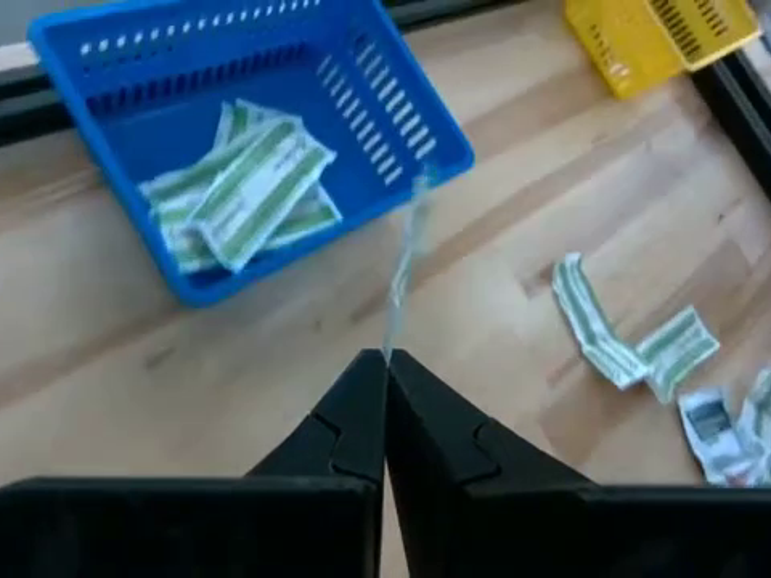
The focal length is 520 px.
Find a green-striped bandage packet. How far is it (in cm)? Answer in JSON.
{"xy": [675, 350], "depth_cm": 35.3}
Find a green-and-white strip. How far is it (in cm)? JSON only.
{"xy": [261, 185], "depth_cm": 23.7}
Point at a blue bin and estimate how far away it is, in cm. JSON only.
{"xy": [146, 61], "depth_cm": 21.9}
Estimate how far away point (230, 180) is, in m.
0.233
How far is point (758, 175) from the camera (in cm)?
47.4
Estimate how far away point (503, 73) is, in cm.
36.9
